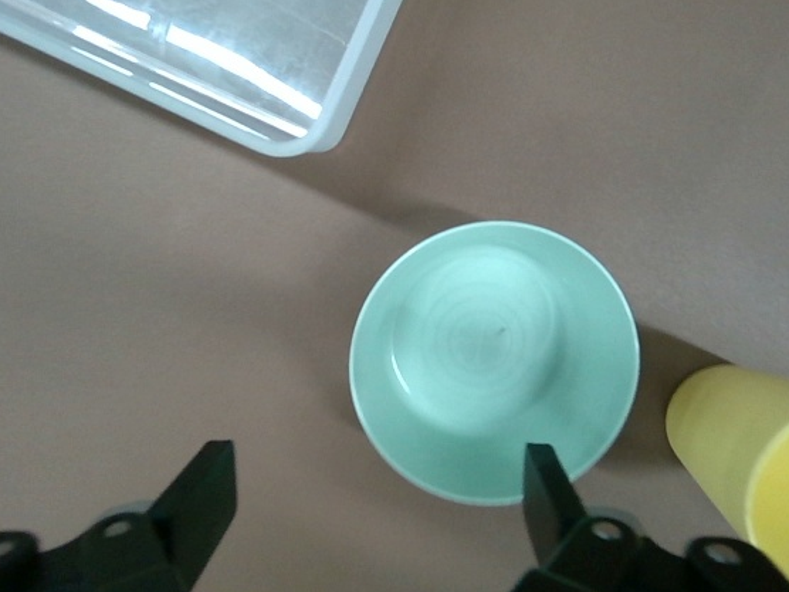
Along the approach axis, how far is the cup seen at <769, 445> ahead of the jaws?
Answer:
Roughly 0.038 metres.
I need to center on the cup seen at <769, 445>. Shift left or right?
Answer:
Right.
